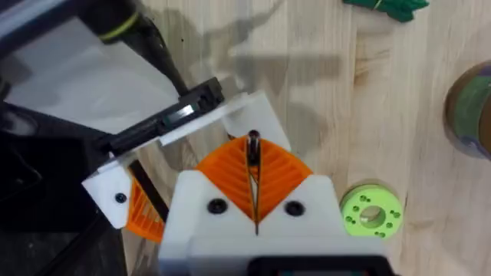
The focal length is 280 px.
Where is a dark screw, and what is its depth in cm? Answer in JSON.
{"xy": [252, 144], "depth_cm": 18.2}
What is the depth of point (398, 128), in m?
0.401
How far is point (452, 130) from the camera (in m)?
0.391
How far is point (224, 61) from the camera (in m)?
0.387
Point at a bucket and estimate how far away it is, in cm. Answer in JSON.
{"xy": [469, 107], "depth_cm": 33.9}
